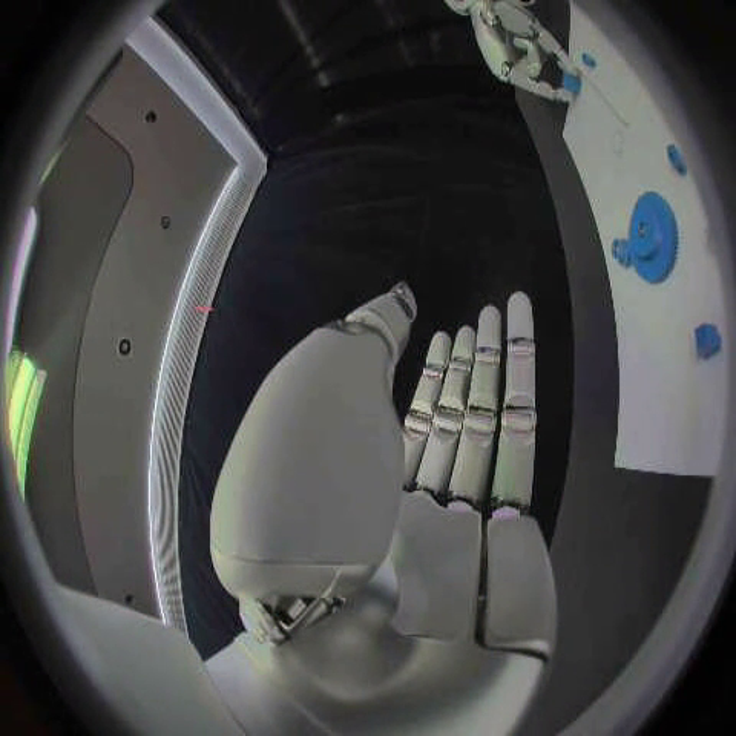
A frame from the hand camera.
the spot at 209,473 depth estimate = 0.790 m
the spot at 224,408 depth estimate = 0.818 m
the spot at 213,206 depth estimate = 1.010 m
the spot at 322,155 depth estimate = 0.986 m
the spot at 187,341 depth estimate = 0.990 m
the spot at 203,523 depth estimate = 0.742 m
